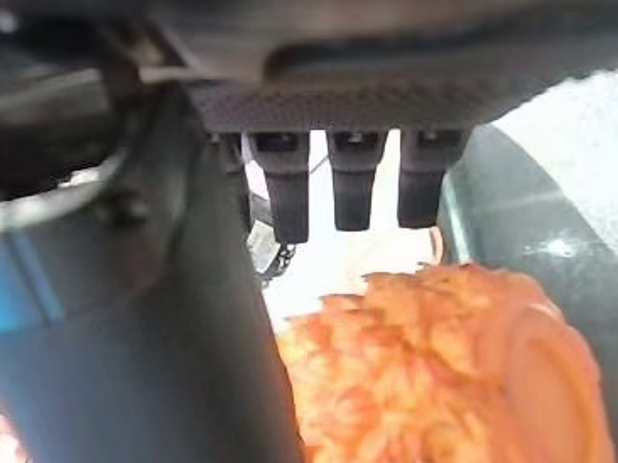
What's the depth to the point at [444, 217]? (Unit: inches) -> 8.4 inches
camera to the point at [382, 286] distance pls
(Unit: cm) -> 11.0 centimeters
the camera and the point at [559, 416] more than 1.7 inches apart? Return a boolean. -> true
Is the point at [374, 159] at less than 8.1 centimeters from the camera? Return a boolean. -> false
